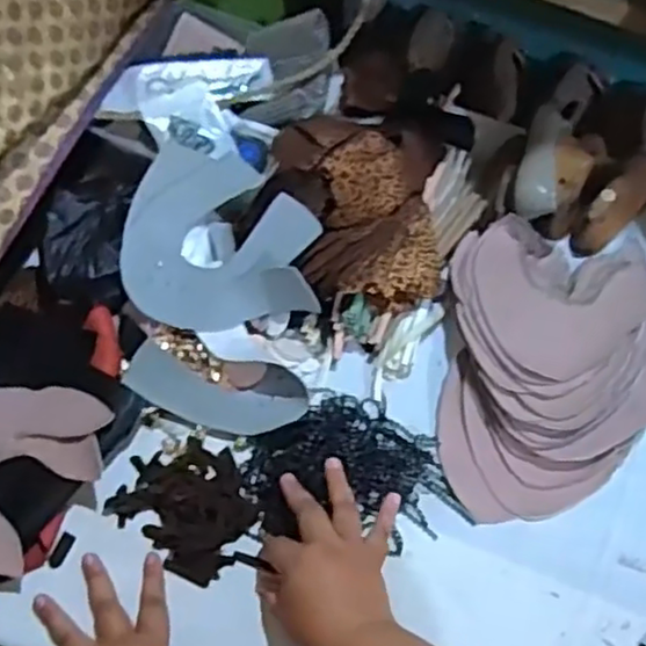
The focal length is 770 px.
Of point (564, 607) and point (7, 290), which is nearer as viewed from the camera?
point (564, 607)

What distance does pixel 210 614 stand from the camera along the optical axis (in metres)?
0.618

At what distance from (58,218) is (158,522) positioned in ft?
0.936

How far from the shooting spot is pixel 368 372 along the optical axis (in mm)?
731

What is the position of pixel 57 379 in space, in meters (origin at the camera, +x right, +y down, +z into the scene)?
(-0.238, 0.054, 0.710)

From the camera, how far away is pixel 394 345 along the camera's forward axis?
730 millimetres

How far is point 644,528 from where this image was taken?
0.638 meters

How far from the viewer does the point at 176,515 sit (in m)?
0.641

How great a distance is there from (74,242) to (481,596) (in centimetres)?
47.4

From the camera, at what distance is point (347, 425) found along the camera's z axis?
689 mm

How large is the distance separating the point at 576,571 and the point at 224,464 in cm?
32.0

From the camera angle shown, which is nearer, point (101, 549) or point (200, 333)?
point (101, 549)

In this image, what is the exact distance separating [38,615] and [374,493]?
0.291 metres

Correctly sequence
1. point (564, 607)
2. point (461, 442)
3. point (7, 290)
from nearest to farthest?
point (564, 607) < point (461, 442) < point (7, 290)

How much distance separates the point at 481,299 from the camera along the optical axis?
0.710 meters

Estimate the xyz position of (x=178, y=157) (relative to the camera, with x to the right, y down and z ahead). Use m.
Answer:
(-0.134, -0.150, 0.765)

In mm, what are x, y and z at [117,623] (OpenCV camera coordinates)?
(-163, 239, 594)

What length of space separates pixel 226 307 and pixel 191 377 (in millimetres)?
72

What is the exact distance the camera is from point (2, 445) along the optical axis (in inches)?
26.33

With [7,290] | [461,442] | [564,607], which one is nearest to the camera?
[564,607]

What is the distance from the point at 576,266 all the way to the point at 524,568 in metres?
0.312

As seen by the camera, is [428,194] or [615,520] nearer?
[615,520]

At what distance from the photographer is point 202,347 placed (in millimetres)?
725
